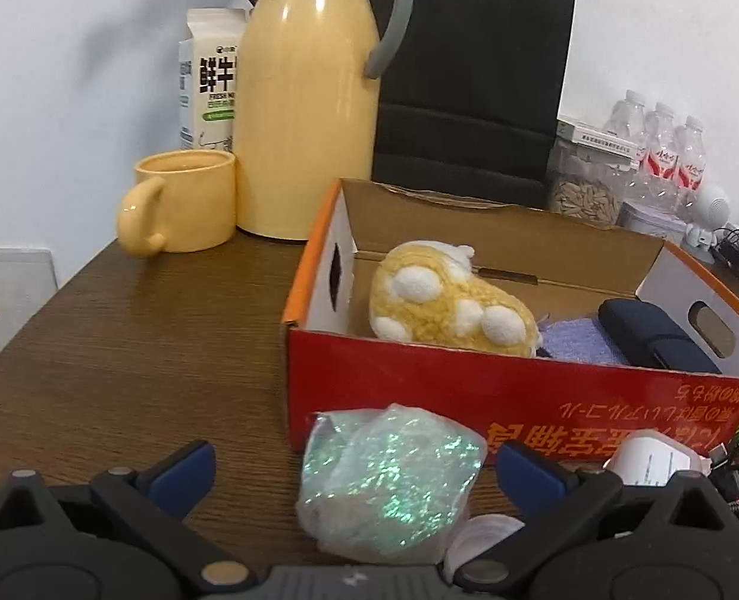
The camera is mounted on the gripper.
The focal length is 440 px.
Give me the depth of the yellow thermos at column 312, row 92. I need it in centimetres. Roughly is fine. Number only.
35
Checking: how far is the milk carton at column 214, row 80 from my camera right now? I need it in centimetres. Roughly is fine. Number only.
41
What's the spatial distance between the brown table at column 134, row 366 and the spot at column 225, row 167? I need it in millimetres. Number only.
201
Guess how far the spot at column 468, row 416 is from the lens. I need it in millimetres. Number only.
178
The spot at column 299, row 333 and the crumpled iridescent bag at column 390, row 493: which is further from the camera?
spot at column 299, row 333
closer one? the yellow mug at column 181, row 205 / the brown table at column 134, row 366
brown table
